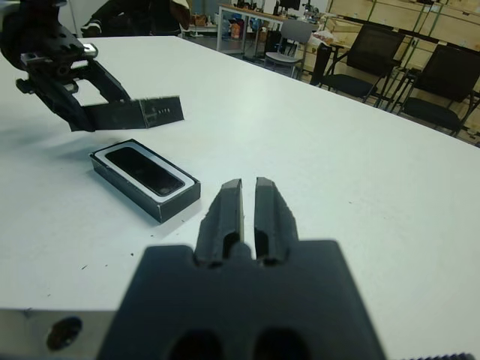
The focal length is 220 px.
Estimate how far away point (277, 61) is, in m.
2.31
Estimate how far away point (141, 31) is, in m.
1.90
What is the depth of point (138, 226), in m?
0.19
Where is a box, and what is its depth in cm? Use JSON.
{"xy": [155, 184], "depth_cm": 20.4}
